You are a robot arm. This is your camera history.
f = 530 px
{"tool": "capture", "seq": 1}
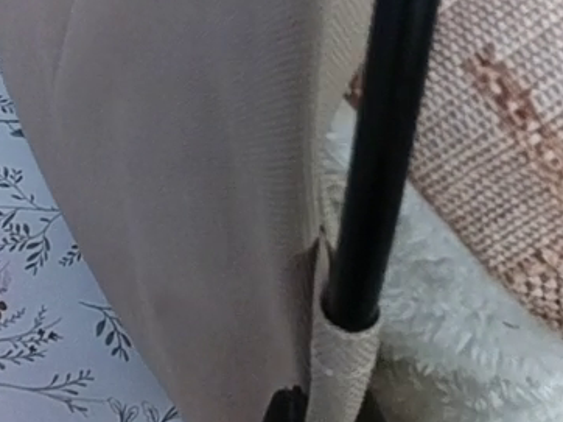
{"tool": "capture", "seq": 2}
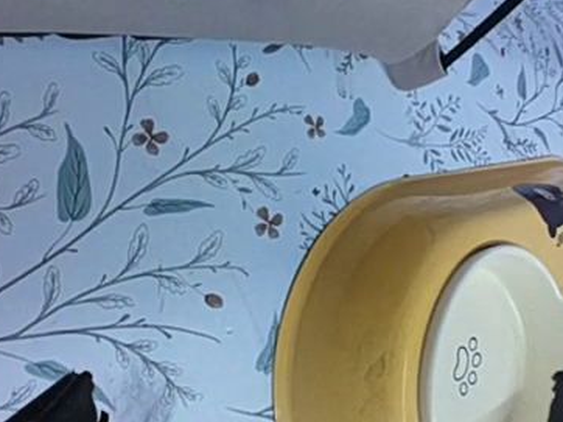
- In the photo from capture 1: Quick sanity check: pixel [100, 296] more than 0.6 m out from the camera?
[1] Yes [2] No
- [2] No
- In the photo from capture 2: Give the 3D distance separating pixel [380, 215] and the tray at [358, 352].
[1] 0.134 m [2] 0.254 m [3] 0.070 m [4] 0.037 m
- [3] 0.070 m
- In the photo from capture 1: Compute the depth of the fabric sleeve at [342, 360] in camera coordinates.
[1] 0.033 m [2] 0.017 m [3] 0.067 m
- [3] 0.067 m
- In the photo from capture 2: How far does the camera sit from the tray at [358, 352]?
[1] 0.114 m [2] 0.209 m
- [2] 0.209 m
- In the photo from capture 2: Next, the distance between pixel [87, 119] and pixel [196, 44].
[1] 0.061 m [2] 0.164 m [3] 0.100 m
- [1] 0.061 m
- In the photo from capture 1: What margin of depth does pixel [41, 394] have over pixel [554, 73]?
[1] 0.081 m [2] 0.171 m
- [2] 0.171 m
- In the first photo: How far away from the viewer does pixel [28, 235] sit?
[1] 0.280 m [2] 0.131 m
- [1] 0.280 m
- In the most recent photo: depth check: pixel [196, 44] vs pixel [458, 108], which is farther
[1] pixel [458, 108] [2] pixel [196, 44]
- [1] pixel [458, 108]
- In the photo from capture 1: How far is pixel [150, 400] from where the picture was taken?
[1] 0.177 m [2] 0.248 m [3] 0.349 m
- [2] 0.248 m
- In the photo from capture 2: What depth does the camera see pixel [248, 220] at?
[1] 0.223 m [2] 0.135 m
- [1] 0.223 m
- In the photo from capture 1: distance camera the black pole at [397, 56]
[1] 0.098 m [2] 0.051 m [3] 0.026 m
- [2] 0.051 m
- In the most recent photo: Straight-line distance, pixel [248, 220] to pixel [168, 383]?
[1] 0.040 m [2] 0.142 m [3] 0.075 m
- [3] 0.075 m
